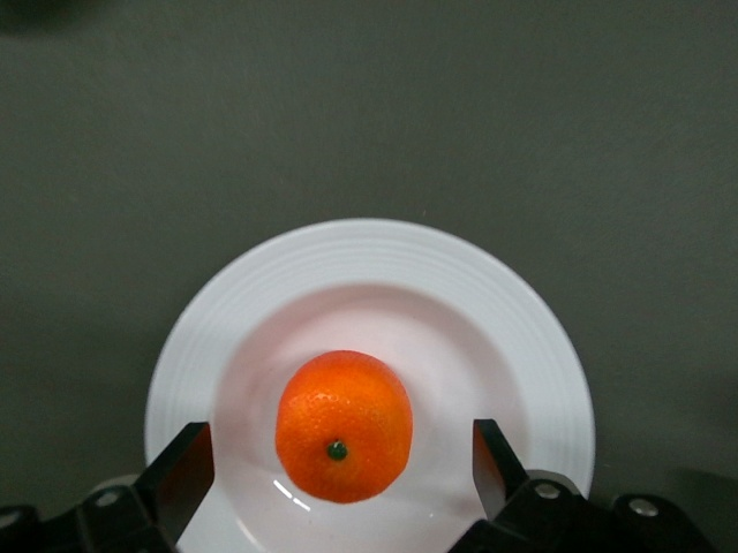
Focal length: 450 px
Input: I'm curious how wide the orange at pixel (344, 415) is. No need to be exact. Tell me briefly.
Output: roughly 6 cm
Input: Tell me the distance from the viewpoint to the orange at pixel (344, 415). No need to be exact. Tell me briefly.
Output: That's 19 cm.
